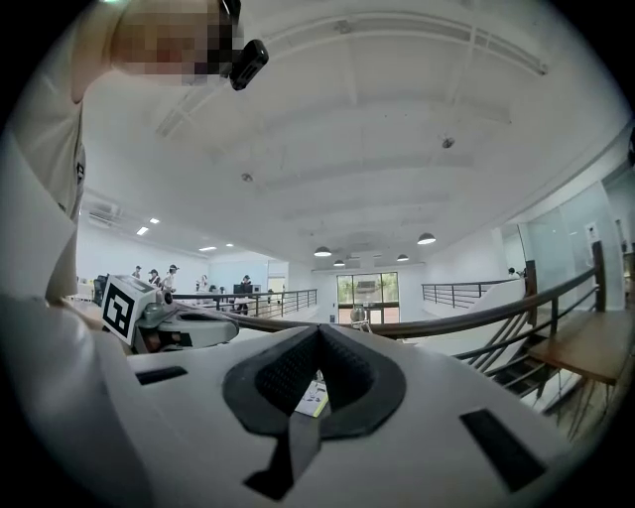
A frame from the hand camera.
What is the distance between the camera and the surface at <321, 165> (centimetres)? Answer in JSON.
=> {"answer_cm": 316.6}
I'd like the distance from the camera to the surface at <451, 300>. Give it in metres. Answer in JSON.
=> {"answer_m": 4.281}
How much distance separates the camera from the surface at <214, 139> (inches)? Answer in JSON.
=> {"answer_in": 82.0}
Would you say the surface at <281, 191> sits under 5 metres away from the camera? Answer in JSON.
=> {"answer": true}
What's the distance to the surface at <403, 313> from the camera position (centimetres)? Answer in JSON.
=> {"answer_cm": 756.5}
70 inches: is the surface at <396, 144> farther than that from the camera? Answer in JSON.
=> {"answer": true}
